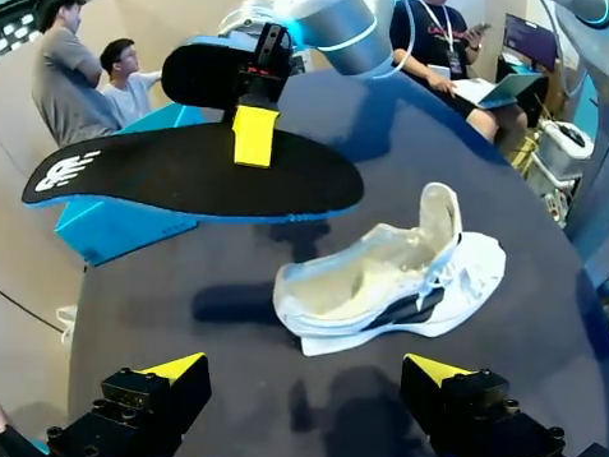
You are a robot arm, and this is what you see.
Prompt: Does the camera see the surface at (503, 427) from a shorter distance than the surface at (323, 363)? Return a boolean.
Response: True

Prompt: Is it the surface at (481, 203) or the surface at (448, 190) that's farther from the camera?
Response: surface at (481, 203)

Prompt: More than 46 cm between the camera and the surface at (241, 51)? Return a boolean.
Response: False

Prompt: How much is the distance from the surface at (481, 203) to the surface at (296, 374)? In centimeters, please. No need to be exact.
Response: 39

